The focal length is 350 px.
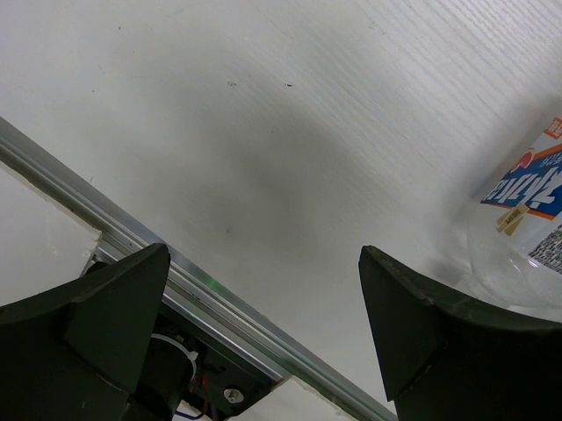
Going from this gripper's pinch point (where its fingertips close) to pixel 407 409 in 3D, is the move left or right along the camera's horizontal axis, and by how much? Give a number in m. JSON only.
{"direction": "right", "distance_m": 0.042}

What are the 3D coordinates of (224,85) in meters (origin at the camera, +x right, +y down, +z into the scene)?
(-0.031, -0.080, 0.214)

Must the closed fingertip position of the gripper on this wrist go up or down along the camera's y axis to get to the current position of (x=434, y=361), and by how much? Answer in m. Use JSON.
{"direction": "down", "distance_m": 0.017}

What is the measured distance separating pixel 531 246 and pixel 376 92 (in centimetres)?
11.3

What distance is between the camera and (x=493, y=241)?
0.585 feet

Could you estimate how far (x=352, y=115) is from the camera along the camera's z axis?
20.7cm

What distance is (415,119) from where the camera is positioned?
201 mm

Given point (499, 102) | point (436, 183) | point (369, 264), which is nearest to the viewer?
point (369, 264)

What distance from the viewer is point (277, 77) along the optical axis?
0.206 metres

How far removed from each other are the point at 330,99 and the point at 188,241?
0.151 m

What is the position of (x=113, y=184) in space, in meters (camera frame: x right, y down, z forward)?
(-0.122, -0.022, 0.262)

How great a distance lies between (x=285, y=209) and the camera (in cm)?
24.3

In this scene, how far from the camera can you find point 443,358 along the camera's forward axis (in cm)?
7.5

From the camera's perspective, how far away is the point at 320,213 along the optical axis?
23.9cm

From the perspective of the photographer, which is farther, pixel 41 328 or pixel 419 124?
pixel 419 124

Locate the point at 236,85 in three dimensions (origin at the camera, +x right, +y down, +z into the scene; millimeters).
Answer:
(-23, -79, 213)

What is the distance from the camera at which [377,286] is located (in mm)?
123

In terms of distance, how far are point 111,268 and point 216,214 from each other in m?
0.146

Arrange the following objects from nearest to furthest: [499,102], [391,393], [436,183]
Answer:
[391,393], [499,102], [436,183]

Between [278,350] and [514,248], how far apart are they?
0.216m

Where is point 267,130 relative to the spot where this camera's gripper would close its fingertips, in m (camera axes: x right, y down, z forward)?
(0.001, -0.070, 0.072)

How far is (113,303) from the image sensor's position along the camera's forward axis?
10.2cm

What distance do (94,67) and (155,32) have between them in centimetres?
5.1

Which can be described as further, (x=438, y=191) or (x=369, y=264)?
(x=438, y=191)

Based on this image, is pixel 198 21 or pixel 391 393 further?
pixel 198 21

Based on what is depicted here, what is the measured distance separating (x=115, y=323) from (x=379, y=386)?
0.885 ft

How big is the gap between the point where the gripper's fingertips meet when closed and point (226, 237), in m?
0.118
